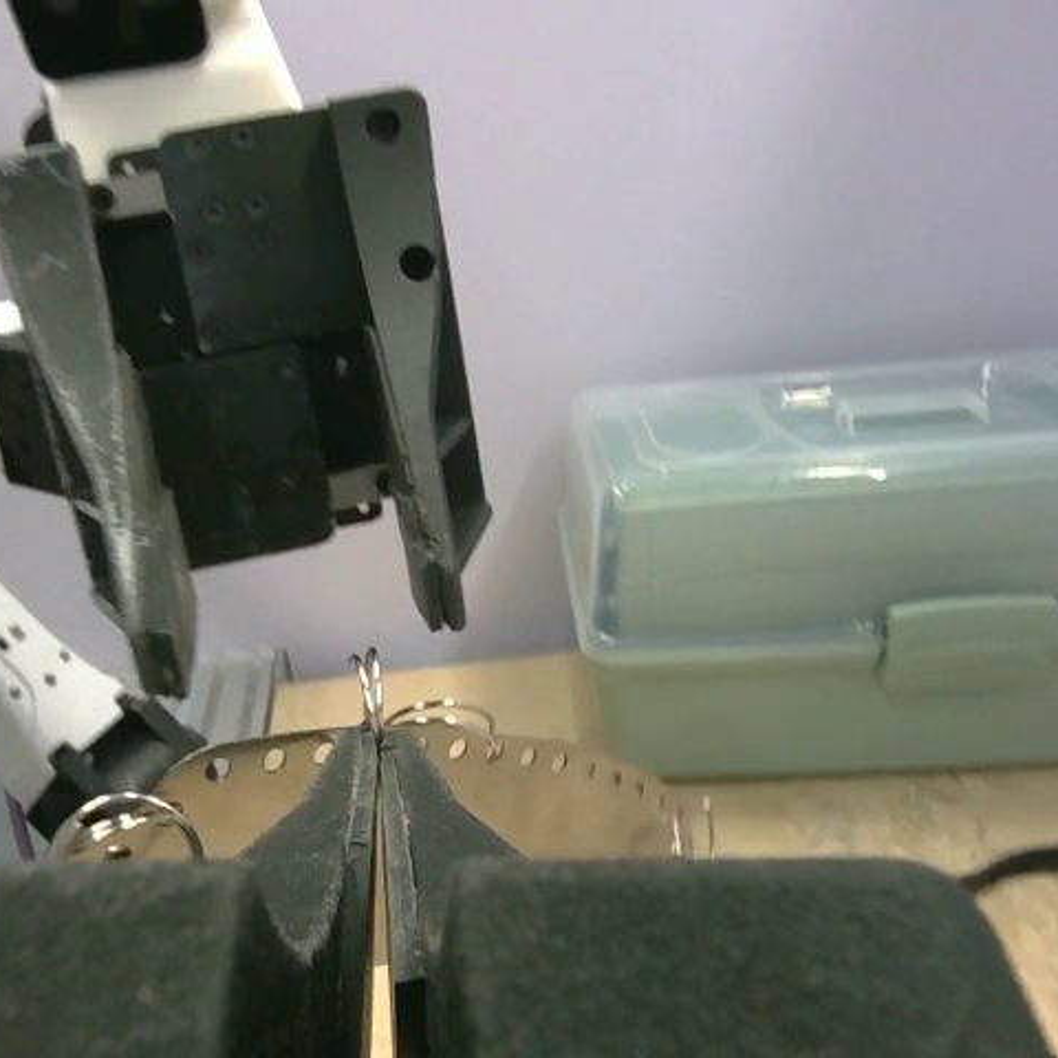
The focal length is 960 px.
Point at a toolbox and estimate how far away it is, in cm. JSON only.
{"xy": [935, 563], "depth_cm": 53.5}
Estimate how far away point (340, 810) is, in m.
0.101
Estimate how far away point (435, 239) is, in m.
0.200
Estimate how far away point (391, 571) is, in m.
0.779
